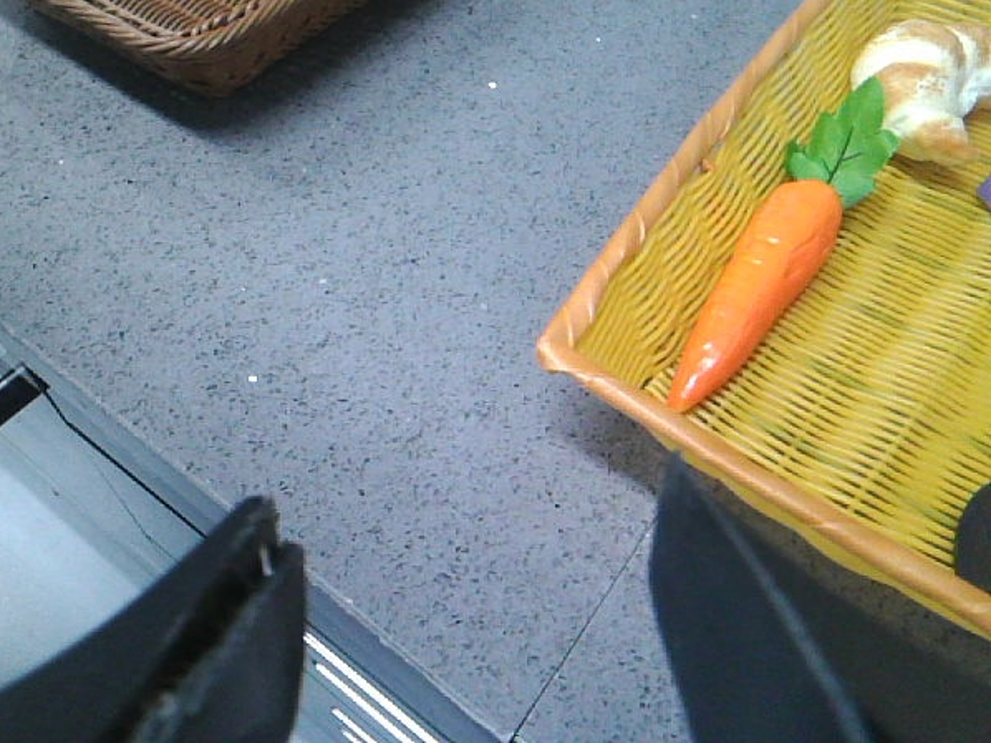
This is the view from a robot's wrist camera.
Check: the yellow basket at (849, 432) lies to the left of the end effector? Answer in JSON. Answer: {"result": false}
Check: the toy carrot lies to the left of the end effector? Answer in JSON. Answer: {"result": false}
